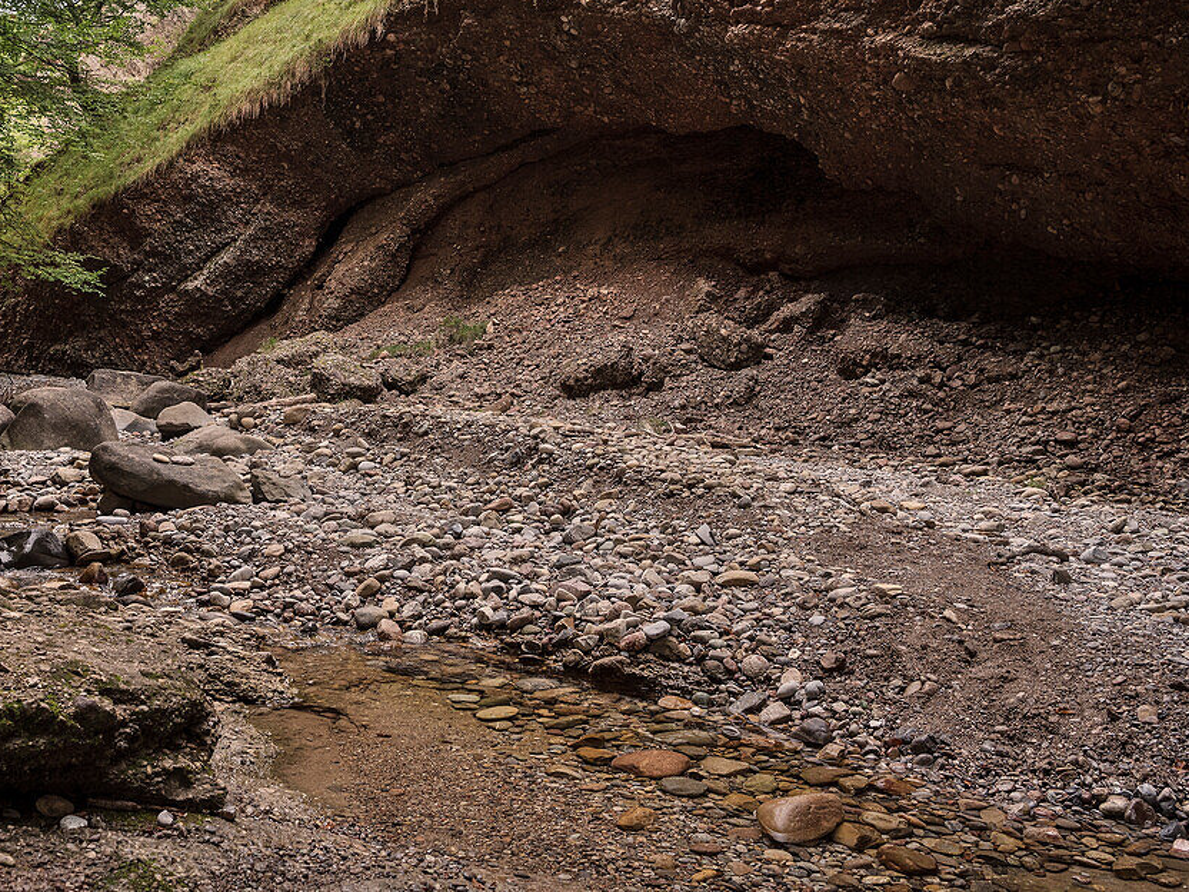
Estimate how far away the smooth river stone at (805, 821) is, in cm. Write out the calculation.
Edges: (760, 825), (843, 810)
Physical span ≈ 30.1 cm
Apparent span = √((843 - 760)² + (825 - 810)²) = 84 px
Focal length ≈ 920 px
Distance = focal length · physical span / apparent span = 920 · 30.1 / 84 = 329.7 cm
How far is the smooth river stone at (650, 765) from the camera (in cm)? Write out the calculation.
Edges: (611, 763), (689, 763)
Physical span ≈ 31.4 cm
Apparent span = 689 - 611 = 78 px
Distance = focal length · physical span / apparent span = 920 · 31.4 / 78 = 370.4 cm
